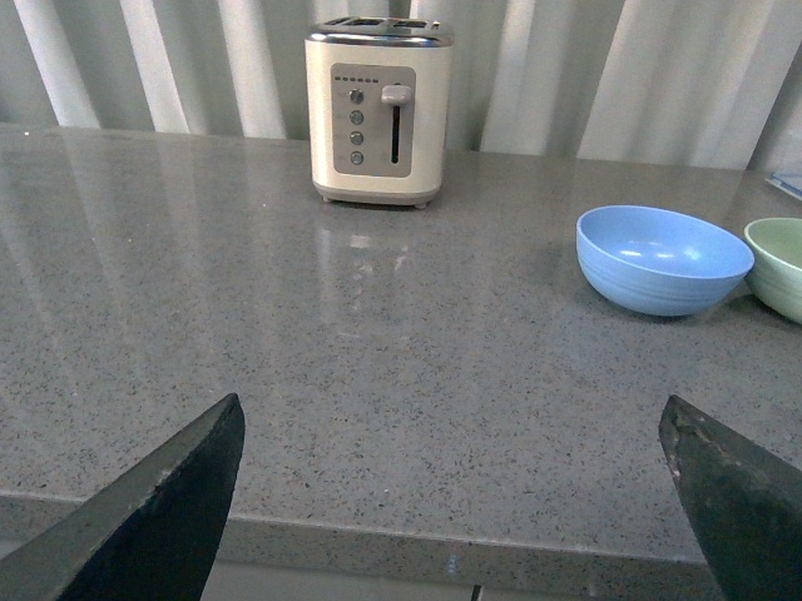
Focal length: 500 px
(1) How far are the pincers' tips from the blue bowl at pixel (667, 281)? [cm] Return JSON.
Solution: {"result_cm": 30.7}
